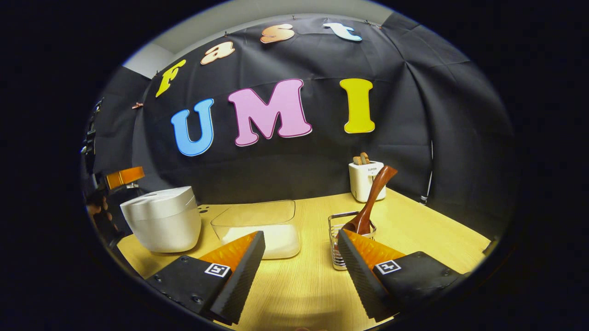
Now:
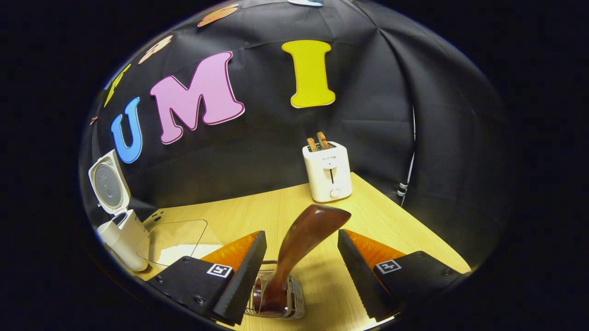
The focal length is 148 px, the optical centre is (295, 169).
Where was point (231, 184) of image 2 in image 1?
[288, 187]
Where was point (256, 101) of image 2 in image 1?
[319, 124]
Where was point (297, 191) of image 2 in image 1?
[342, 198]
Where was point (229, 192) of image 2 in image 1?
[284, 195]
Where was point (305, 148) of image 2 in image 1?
[351, 164]
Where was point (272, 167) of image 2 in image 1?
[325, 176]
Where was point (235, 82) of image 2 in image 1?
[306, 107]
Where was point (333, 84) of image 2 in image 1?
[374, 116]
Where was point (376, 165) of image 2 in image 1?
[402, 180]
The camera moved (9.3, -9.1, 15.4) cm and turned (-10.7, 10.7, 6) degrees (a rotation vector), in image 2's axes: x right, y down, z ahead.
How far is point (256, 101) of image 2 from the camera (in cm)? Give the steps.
In image 1: (319, 124)
Lens distortion: too large to triangulate
Estimated depth ≈ 41.2 cm
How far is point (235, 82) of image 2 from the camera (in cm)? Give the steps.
In image 1: (306, 107)
Lens distortion: too large to triangulate
Estimated depth ≈ 36.1 cm
